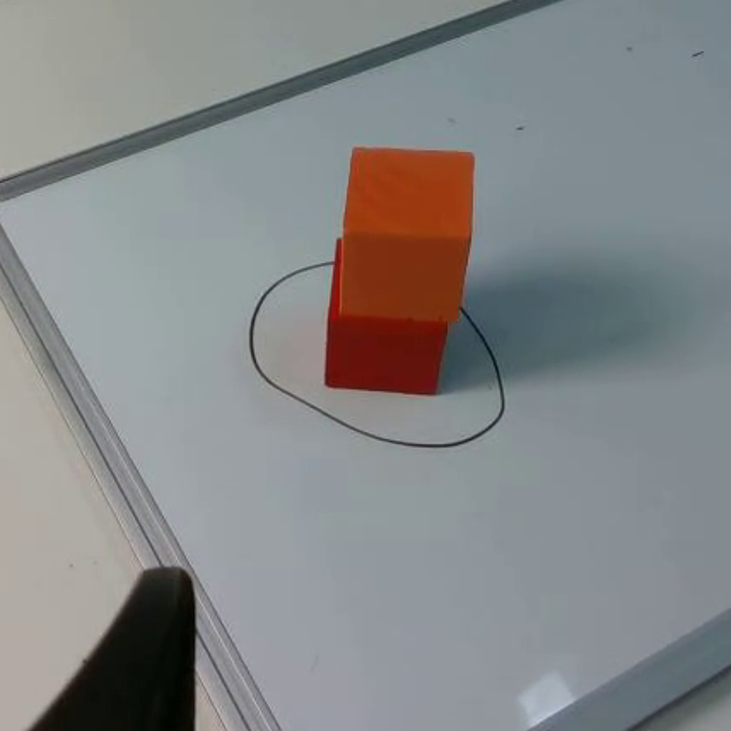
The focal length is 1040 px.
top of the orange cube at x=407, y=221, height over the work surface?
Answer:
Roughly 0.106 metres.
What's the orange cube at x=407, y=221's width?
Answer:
Roughly 0.048 metres.
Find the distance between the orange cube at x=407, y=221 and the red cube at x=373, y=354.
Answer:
Roughly 0.074 metres.
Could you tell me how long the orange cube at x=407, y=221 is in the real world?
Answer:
Roughly 0.068 metres.
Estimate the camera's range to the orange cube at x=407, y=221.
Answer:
Roughly 0.405 metres.
